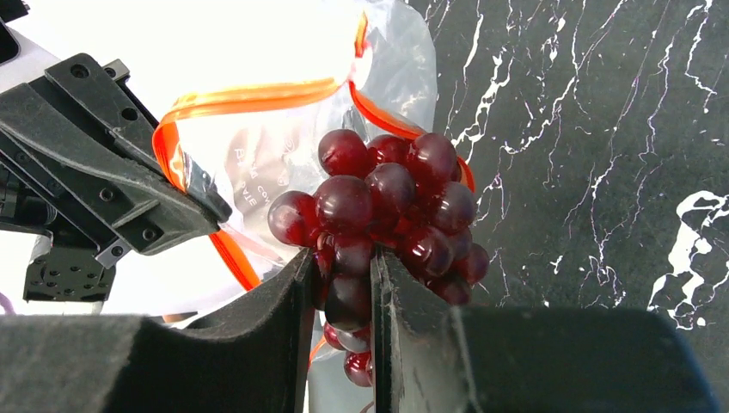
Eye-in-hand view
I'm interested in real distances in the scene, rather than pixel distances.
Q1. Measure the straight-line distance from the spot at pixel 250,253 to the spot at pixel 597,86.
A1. 25.7cm.

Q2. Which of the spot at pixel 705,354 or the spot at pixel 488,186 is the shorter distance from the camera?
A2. The spot at pixel 705,354.

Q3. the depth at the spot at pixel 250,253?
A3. 18.6cm.

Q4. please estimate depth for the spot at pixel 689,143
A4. 21.4cm.

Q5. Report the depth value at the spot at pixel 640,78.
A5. 23.5cm.

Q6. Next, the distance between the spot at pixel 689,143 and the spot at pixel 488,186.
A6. 15.3cm.

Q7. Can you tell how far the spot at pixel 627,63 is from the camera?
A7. 24.2cm.

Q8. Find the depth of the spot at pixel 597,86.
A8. 25.9cm.

